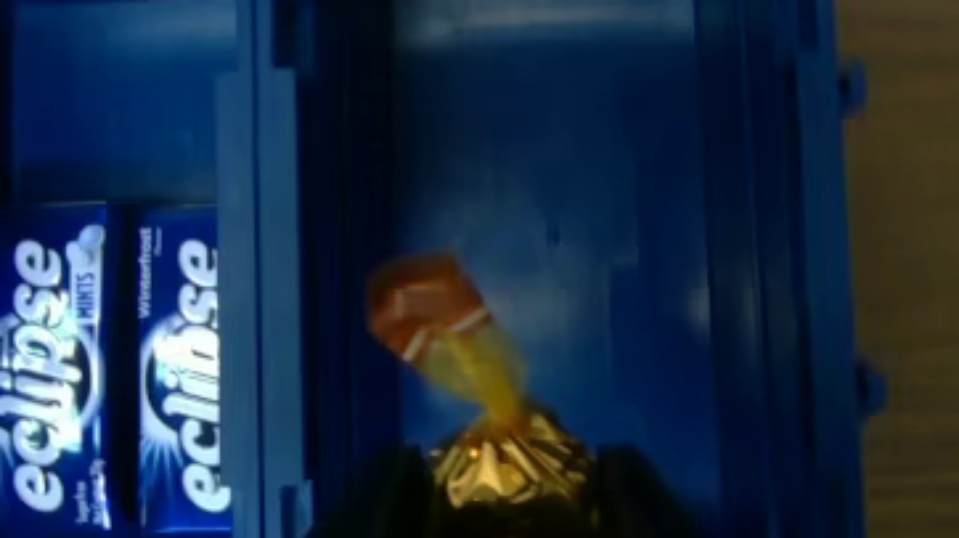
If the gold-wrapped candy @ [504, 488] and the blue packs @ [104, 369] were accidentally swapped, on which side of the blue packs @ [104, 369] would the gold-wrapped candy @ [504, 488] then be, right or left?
Left
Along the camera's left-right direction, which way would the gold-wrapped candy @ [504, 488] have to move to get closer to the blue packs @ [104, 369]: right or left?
Left
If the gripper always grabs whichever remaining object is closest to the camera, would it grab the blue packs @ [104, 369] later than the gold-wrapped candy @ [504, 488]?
Yes
